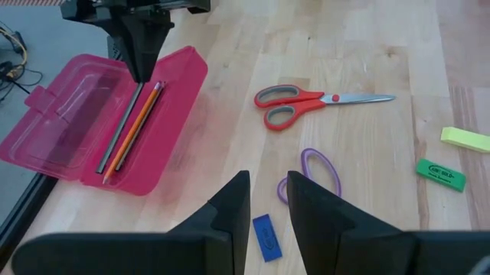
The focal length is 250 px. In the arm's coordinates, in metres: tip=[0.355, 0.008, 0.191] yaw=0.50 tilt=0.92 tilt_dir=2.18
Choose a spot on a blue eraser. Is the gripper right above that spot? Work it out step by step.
Blue eraser: at (266, 237)
Spot straight below the gripper: (283, 249)
Offset right in the picture: about -0.018 m
Offset up in the picture: about 0.013 m
Picture right, in the arm's axes = (cos(yaw), sin(yaw)) = (cos(0.50), sin(0.50)) = (0.878, 0.479)
Picture up, in the arm's axes = (-sin(yaw), cos(yaw)) = (-0.479, 0.878)
Move = offset right * picture right + offset up * picture up = -0.018 * (0.878, 0.479) + 0.013 * (-0.479, 0.878) = (-0.022, 0.003) m
New position = tip + move = (0.355, 0.008) + (-0.022, 0.003) = (0.333, 0.011) m
Distance to move = sqrt((-0.022)^2 + 0.003^2) = 0.022 m
Lined up (within 0.02 m)? 0.022 >= 0.02, so no
